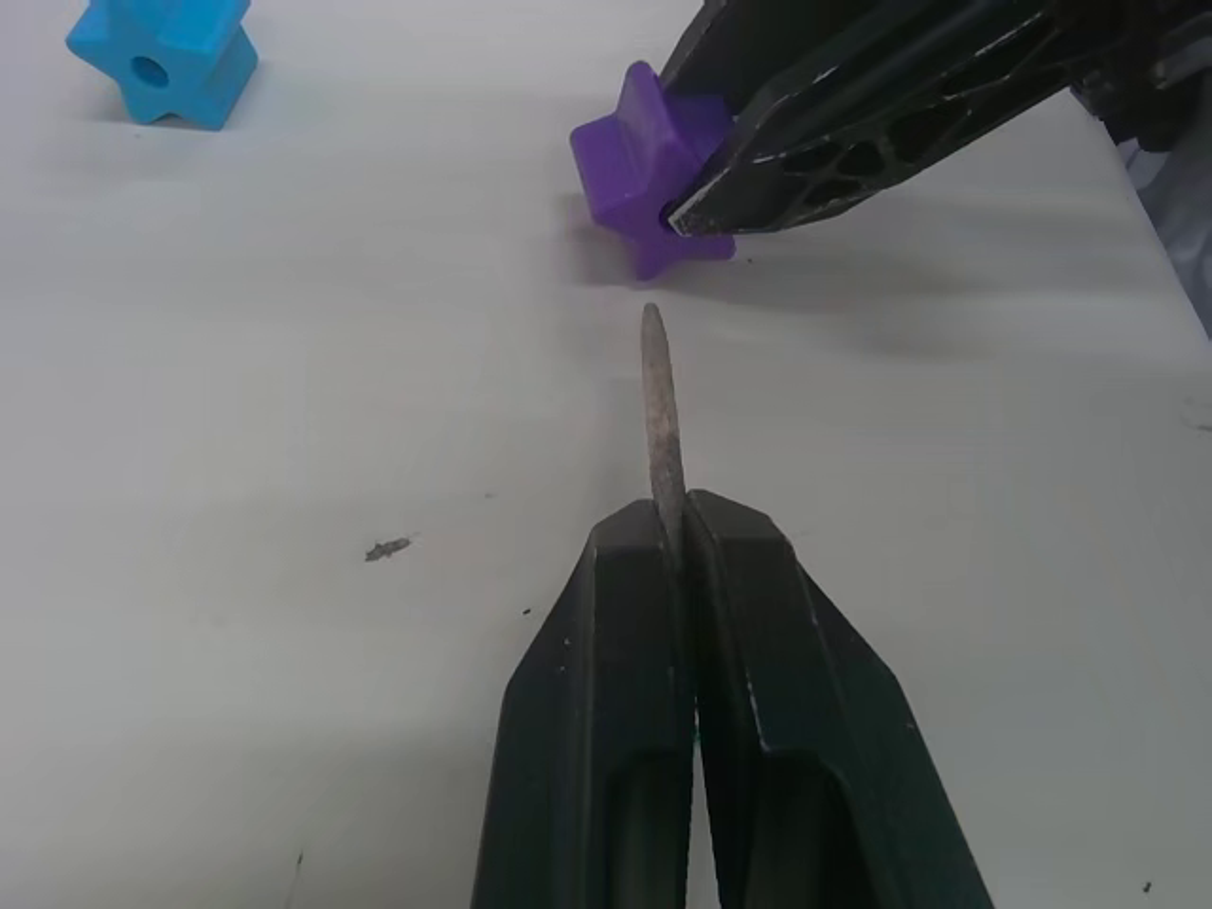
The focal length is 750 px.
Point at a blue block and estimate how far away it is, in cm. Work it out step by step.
Position in the image: (178, 57)
Opposite edges: (93, 64), (256, 64)
Size in the image = 256 − 93 = 163 px
True size ≈ 3.5 cm
Depth = focal length × true size ÷ size in the image = 750 × 3.5 ÷ 163 = 16.1 cm
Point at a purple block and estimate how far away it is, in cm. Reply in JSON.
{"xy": [641, 152], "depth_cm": 13.8}
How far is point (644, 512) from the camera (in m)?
0.090
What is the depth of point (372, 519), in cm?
12.1
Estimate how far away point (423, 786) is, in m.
0.099
